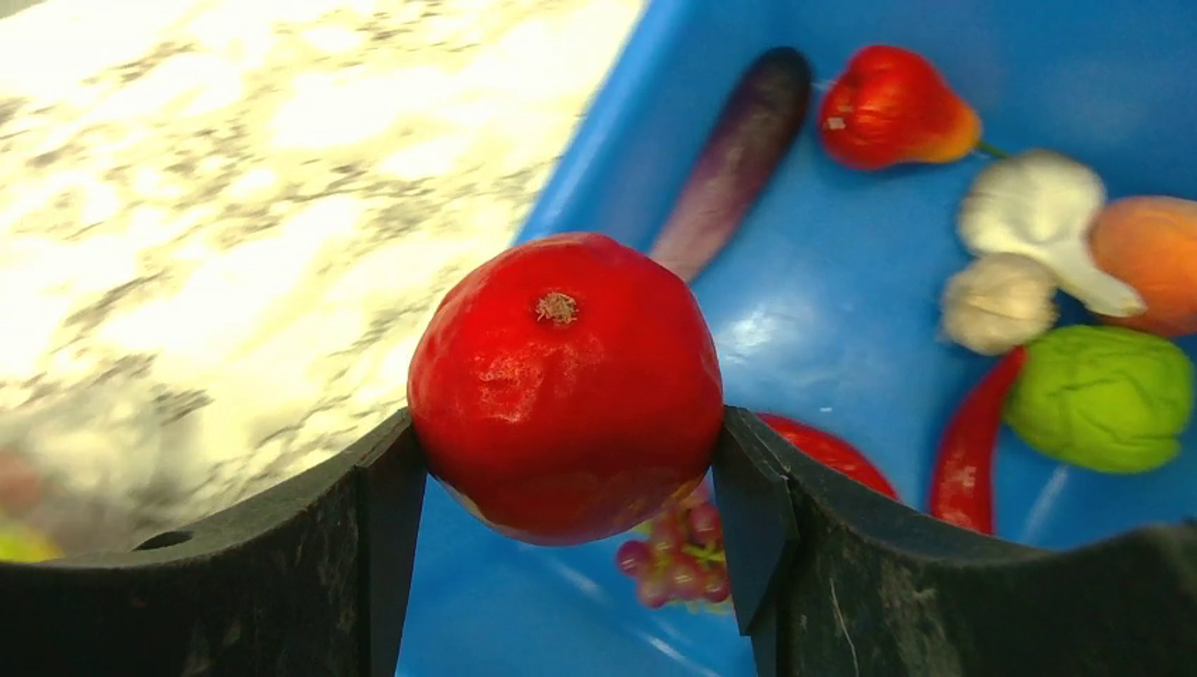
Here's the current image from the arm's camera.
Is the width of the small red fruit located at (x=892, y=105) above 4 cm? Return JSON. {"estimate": true}
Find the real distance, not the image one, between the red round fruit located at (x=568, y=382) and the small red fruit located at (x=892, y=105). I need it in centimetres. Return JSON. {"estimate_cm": 25.5}
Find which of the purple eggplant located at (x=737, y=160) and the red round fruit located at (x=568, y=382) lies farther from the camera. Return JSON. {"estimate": "purple eggplant"}
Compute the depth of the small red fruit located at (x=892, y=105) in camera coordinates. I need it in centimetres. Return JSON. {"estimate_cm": 28.5}
